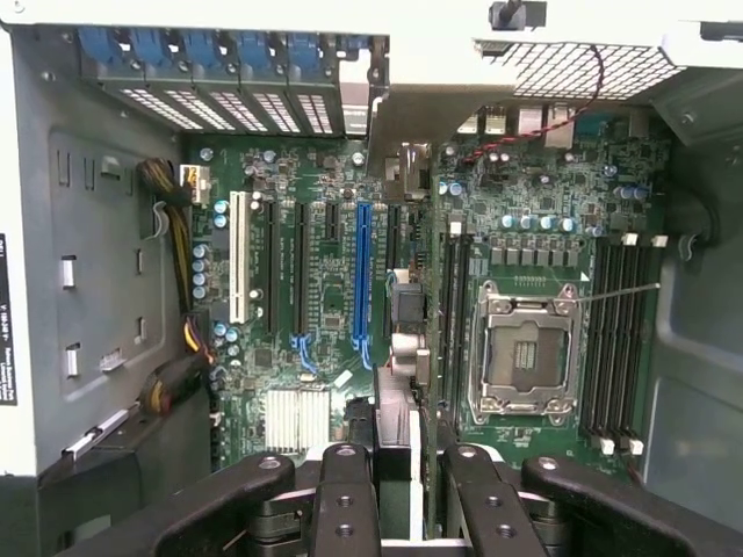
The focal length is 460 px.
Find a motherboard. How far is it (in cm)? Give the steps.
Position in the image: (525, 229)
Edges: (193, 287), (653, 294)
Size in pixels = sqrt((653 - 193)**2 + (294 - 287)**2) = 460 px
True size ~ 31.4 cm
Depth = focal length * true size / size in pixels = 460 * 31.4 / 460 = 31.4 cm
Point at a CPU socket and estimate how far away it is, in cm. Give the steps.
Position in the image: (525, 337)
Edges: (522, 414), (525, 297)
Size in pixels = sqrt((525 - 522)**2 + (414 - 297)**2) = 117 px
True size ~ 8.3 cm
Depth = focal length * true size / size in pixels = 460 * 8.3 / 117 = 32.6 cm
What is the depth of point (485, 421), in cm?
32.2
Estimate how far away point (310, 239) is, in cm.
30.7
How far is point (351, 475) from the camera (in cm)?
9.6
